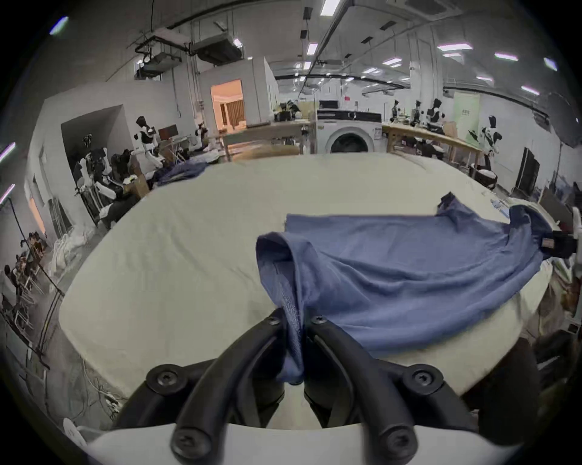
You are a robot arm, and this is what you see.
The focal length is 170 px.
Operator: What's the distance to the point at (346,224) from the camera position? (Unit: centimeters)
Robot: 35.7 centimeters
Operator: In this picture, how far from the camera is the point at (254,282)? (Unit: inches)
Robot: 11.0 inches
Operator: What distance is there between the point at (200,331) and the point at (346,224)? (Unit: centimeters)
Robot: 33.8 centimeters
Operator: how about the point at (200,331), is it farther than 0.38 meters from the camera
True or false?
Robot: false
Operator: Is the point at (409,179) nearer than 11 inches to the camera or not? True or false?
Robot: false
